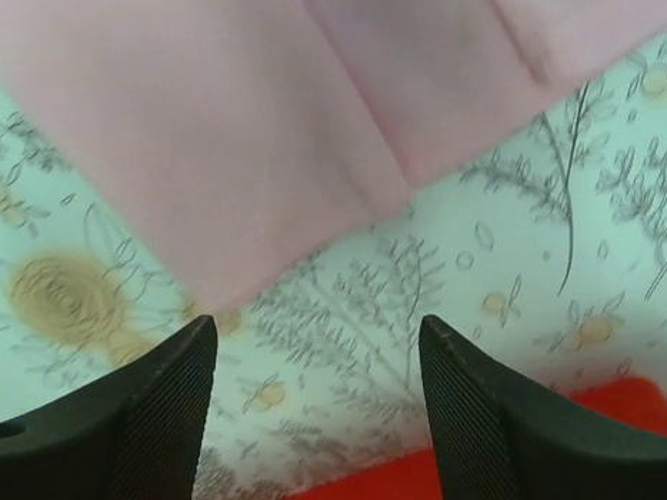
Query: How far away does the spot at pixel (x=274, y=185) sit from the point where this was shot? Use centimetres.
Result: 18.9cm
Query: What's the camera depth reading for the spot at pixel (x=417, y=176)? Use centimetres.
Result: 18.7cm
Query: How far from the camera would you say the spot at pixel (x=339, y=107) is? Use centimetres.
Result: 17.6cm
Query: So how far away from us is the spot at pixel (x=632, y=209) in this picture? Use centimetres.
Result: 19.2cm
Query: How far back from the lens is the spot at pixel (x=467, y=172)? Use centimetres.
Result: 18.6cm
